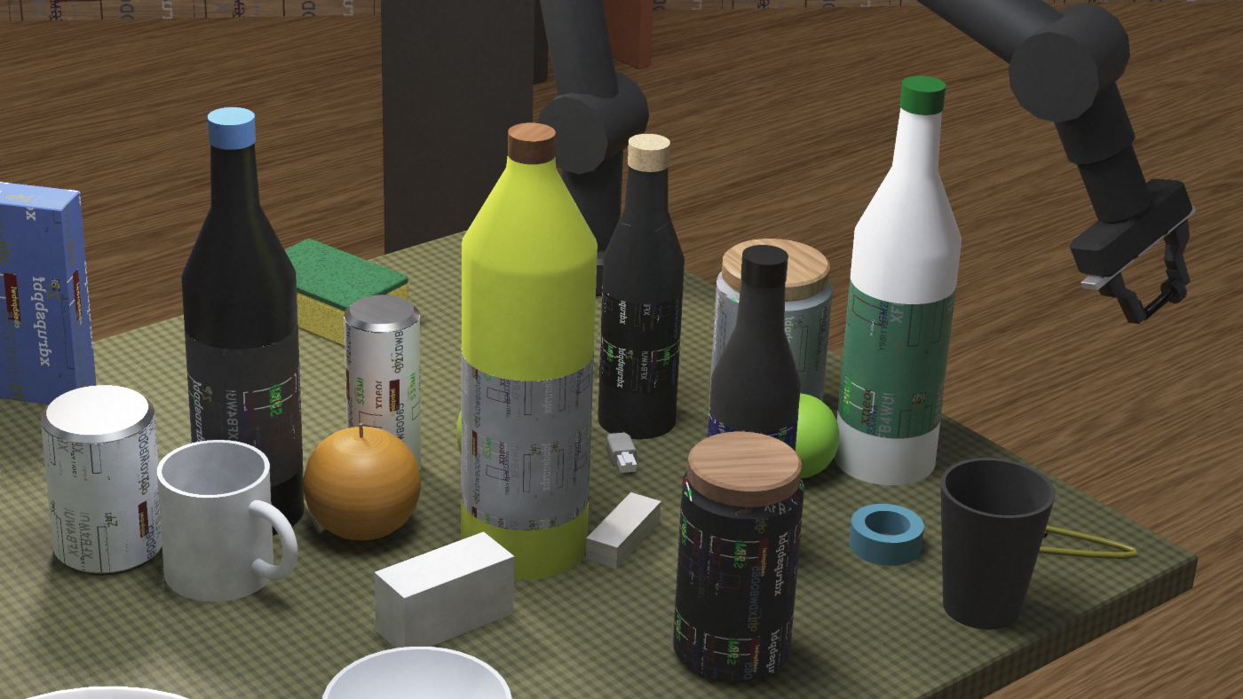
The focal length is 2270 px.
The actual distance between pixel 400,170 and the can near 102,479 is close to 1.9 metres.
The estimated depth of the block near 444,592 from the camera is 1.5 metres.
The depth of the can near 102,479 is 1.5 metres.
